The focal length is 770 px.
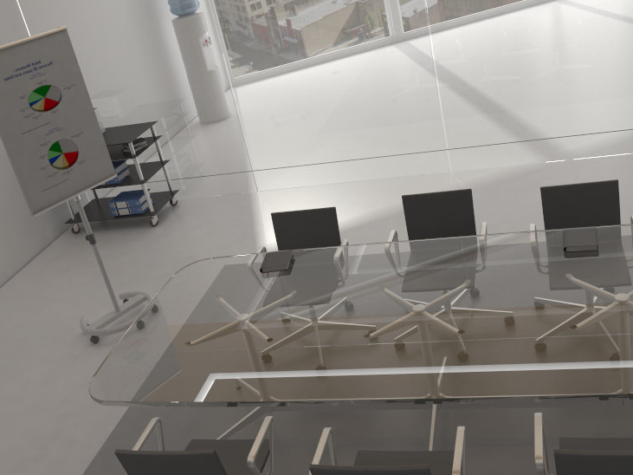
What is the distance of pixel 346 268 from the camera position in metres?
4.12

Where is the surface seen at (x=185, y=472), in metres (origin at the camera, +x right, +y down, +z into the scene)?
(-0.50, 0.90, 2.98)

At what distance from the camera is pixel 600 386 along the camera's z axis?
2860mm

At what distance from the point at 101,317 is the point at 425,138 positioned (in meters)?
3.16

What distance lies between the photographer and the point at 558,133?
651 cm

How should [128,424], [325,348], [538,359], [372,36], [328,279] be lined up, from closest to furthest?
[538,359] < [325,348] < [328,279] < [128,424] < [372,36]

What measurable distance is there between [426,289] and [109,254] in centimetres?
391

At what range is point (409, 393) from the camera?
3.06 metres

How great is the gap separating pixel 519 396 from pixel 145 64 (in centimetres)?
533

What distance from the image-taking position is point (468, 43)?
633 cm

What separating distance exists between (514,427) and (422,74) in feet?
11.9

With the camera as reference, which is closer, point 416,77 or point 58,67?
point 58,67

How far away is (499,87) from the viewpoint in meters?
6.45

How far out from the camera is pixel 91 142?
524 centimetres

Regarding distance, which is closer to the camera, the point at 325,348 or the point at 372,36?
the point at 325,348

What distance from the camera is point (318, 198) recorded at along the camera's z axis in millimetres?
6999

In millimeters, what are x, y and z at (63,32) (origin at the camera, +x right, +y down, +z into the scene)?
(-1634, -1325, 4971)

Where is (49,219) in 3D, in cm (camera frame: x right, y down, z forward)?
(-255, -17, 742)

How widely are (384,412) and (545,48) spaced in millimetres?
3573

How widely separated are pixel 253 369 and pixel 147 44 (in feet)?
14.7

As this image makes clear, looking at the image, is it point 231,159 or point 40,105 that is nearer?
point 40,105

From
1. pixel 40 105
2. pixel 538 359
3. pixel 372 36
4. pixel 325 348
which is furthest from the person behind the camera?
pixel 372 36

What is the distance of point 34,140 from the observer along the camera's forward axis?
4931 millimetres
